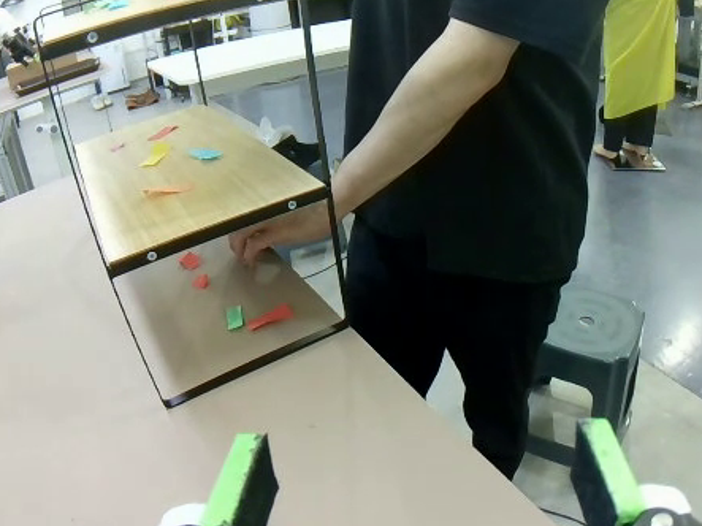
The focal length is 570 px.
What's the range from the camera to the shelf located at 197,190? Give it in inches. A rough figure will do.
The depth of the shelf located at 197,190 is 21 in.
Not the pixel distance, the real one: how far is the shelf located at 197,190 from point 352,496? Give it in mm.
Measured in 3D, the distance from the shelf located at 197,190 to point 352,496 is 312 mm.
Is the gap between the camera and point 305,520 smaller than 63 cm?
Yep.
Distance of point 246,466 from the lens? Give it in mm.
Point 246,466 sits 122 mm from the camera.
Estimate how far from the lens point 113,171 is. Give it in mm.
The depth of point 113,171 is 616 mm.
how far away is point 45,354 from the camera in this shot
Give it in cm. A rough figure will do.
From where the picture was taken, point 45,354 is about 61 cm away.
